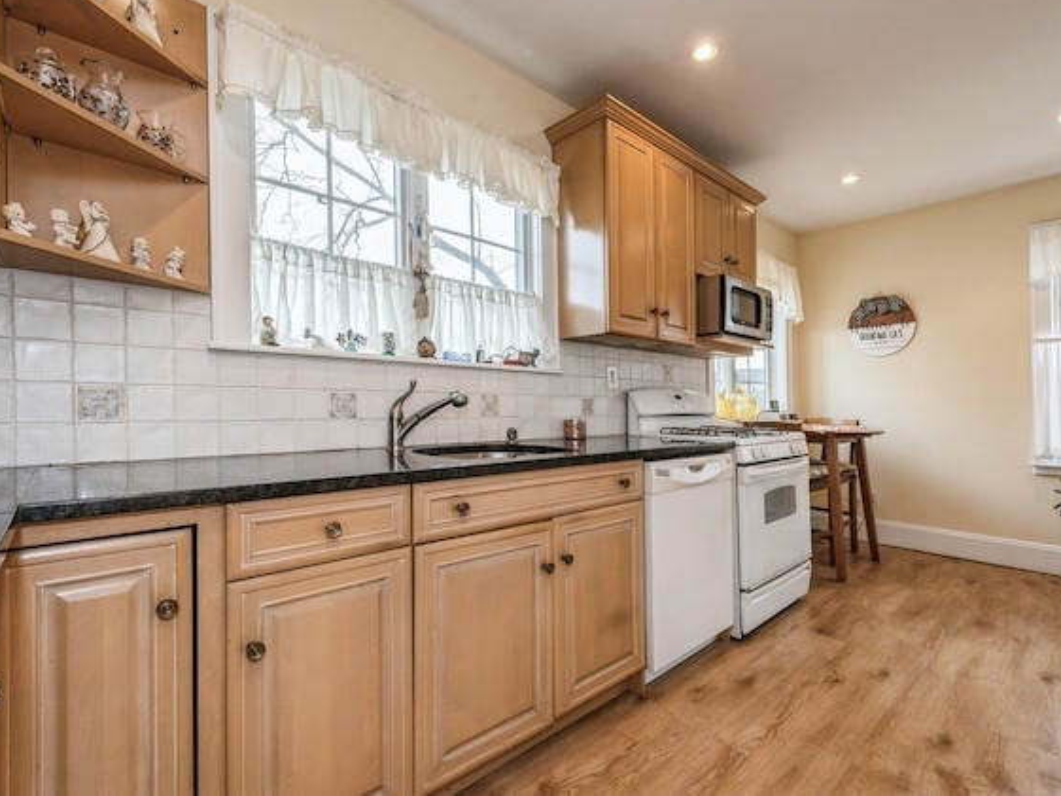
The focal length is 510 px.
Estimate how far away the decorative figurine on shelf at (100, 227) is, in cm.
123.2
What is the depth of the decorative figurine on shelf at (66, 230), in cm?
118.4
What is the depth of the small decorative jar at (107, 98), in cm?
123.1
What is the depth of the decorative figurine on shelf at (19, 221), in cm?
107.3
